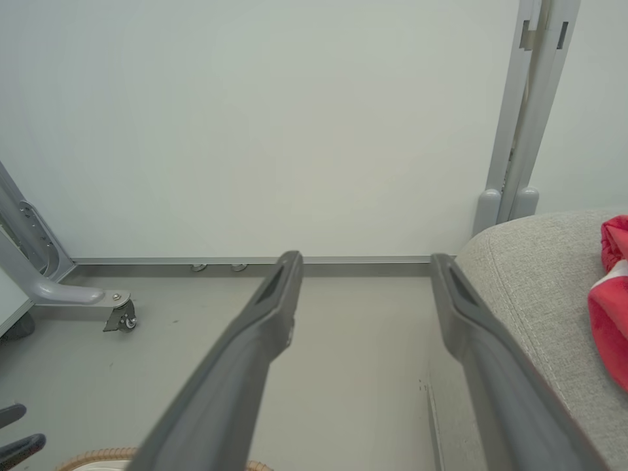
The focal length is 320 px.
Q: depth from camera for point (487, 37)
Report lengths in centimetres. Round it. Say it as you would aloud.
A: forty-three centimetres
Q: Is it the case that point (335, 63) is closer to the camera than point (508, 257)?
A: no
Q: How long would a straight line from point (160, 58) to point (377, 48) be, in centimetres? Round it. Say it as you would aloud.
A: thirty-four centimetres
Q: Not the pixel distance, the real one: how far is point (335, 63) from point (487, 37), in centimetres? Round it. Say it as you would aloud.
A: twenty-two centimetres
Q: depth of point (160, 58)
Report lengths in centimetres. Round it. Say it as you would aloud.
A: fifty-two centimetres
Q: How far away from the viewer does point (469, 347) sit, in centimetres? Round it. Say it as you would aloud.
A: seven centimetres
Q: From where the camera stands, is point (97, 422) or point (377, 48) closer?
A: point (377, 48)
